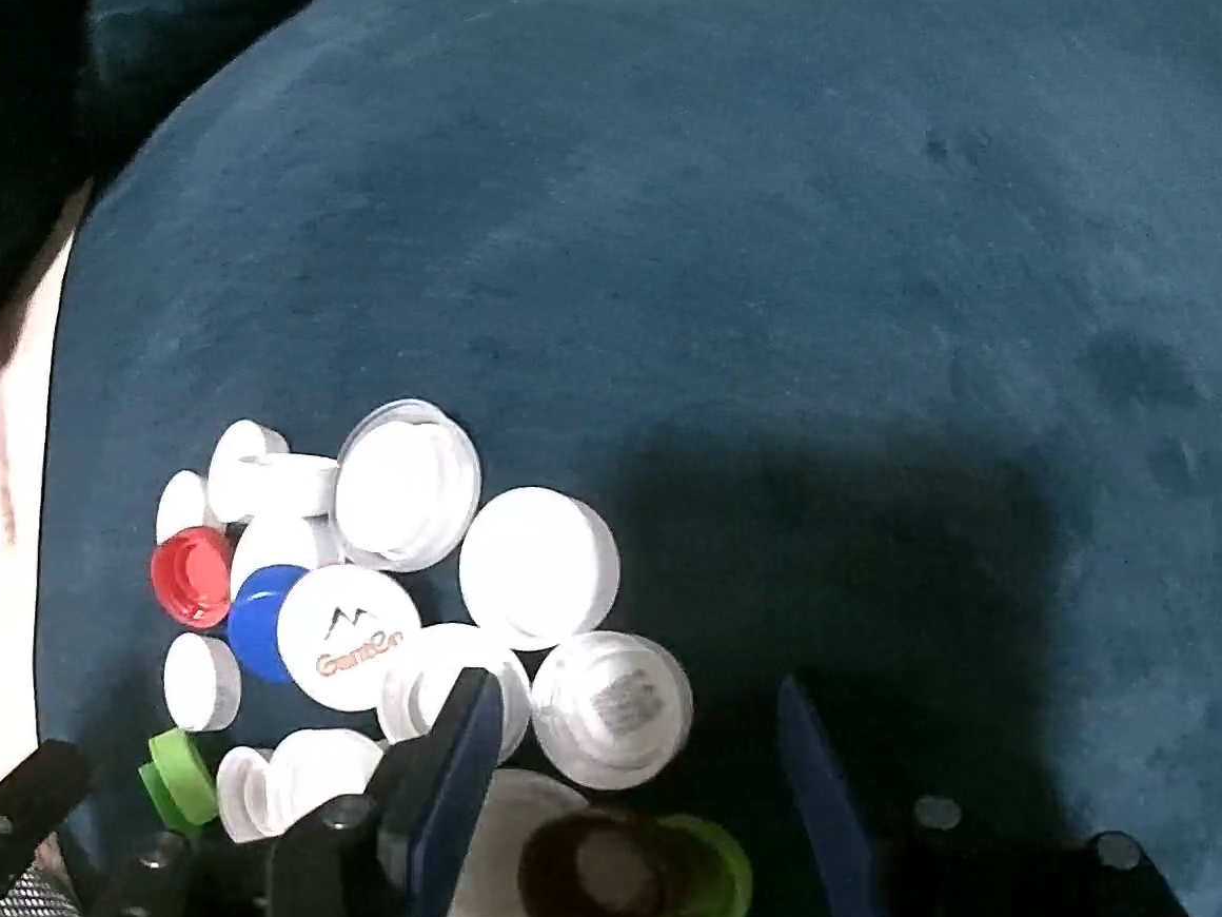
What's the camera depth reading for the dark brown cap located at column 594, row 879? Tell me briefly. It's roughly 10.4 cm from the lens.
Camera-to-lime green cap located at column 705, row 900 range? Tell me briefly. Its depth is about 10.2 cm.
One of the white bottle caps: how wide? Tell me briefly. About 3.3 cm.
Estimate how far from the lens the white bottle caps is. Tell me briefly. It's roughly 12.3 cm from the lens.
